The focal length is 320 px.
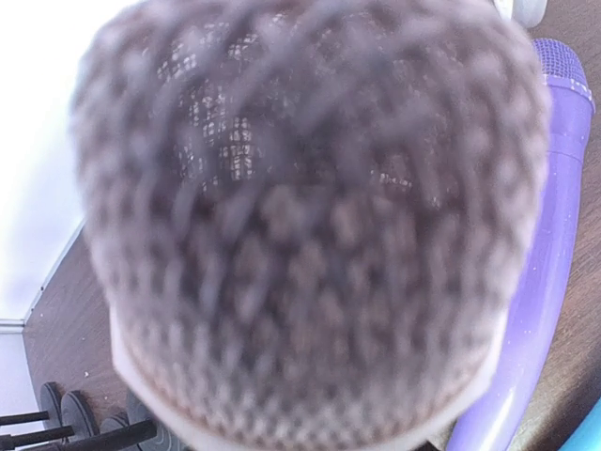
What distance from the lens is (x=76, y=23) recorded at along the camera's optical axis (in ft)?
0.602

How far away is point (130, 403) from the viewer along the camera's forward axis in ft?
0.786

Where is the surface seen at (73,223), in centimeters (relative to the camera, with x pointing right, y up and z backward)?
(-34.2, 0.0, -38.6)

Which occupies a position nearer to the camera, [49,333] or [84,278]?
[84,278]

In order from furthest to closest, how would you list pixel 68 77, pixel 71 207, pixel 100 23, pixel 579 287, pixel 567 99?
1. pixel 71 207
2. pixel 68 77
3. pixel 100 23
4. pixel 579 287
5. pixel 567 99

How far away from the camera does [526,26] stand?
14.3 cm

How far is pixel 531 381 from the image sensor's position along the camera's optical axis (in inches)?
4.14

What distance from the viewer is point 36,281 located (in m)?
0.445

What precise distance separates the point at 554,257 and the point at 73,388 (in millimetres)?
548

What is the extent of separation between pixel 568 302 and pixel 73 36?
1.307ft

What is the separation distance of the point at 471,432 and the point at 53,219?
1.683 ft

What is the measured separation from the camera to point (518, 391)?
0.350 ft

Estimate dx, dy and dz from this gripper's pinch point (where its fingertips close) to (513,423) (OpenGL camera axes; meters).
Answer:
(0.094, -0.038, -0.013)

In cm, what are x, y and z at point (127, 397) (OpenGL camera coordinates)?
(-17.3, -17.0, -24.5)

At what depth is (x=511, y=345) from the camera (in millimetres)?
112

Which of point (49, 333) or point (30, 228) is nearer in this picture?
point (30, 228)

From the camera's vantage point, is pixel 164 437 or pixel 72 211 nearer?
pixel 164 437

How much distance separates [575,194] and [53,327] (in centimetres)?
62.5

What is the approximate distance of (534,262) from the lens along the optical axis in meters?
0.111

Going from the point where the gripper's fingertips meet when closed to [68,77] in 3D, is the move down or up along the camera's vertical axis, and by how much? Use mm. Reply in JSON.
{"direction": "up", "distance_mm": 191}

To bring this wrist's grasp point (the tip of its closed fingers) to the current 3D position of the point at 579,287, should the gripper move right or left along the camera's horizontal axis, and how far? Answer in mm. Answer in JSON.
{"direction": "right", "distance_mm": 142}

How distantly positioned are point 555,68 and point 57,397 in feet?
2.214

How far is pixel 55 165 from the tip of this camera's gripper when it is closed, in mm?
377

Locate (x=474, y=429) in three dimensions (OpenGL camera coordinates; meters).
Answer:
(0.079, -0.096, -0.112)

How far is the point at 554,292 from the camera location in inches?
4.16

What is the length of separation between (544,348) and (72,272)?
1.632 feet

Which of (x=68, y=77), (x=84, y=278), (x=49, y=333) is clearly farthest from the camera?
(x=49, y=333)
